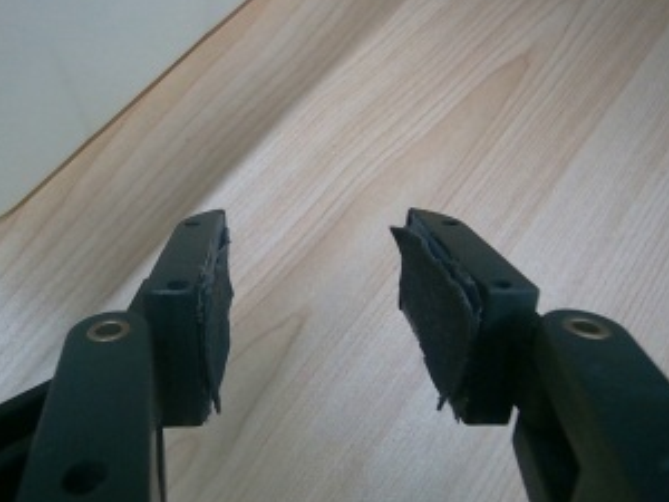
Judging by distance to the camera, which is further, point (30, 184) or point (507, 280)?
point (30, 184)

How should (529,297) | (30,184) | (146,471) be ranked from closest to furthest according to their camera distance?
1. (146,471)
2. (529,297)
3. (30,184)

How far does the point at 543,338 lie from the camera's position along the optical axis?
76mm

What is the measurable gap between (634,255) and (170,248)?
17.1 centimetres

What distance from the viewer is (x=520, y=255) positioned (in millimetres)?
178

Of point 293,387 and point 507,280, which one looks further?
point 293,387

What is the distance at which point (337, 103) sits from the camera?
0.595 ft

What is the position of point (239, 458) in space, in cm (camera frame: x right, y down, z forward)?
(-2.8, 6.0, 13.8)

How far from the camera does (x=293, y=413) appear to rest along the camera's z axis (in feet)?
0.476

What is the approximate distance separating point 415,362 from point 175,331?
0.325 ft

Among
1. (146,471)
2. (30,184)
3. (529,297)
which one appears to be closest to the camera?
(146,471)

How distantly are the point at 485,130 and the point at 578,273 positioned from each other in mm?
62

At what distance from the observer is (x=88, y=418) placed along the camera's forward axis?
5.5 centimetres

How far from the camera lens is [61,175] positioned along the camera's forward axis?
150mm

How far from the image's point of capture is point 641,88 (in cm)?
21.5

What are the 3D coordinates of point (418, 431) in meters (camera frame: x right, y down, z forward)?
(0.025, 0.056, 0.152)

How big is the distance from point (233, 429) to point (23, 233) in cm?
8.9

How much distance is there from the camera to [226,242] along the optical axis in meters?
0.108

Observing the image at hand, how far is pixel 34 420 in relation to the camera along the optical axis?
0.066 meters

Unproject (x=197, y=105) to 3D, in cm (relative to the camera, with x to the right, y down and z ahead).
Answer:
(-4.9, -5.2, 16.9)

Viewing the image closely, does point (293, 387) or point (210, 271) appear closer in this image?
point (210, 271)

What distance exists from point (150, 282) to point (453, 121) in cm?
14.5

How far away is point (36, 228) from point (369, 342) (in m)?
0.112
